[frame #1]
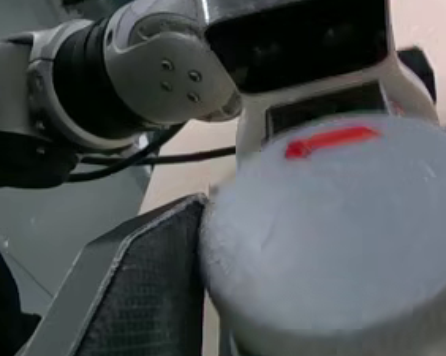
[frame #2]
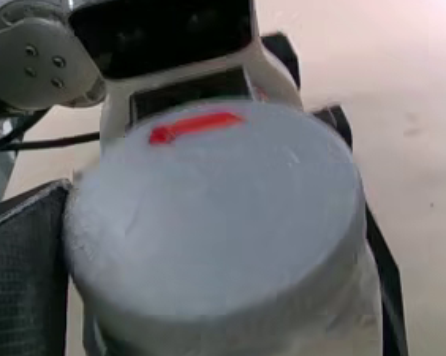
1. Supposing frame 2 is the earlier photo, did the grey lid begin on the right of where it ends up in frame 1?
no
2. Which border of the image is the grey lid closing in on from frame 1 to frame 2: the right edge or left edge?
left edge
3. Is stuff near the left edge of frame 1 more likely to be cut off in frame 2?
yes
